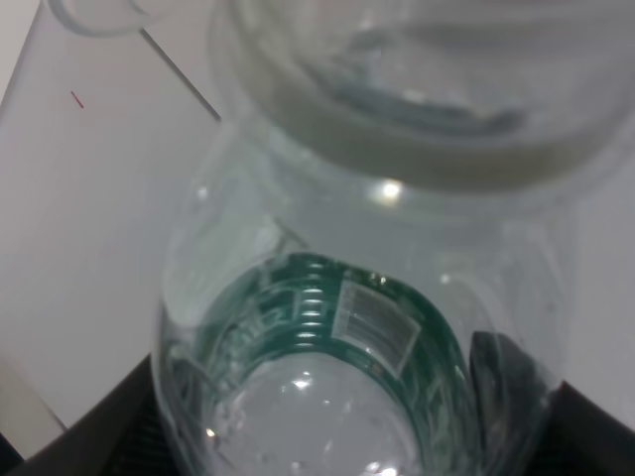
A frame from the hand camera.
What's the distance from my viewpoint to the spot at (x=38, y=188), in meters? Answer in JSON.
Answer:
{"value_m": 0.420}
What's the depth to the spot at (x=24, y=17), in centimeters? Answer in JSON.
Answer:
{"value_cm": 32.0}
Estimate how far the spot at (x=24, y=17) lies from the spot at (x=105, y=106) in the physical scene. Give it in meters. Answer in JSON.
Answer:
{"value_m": 0.061}
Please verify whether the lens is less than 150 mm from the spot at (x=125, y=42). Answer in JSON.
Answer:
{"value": false}
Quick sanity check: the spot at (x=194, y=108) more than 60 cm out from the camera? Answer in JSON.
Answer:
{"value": false}
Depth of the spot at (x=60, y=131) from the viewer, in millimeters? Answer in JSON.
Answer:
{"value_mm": 386}
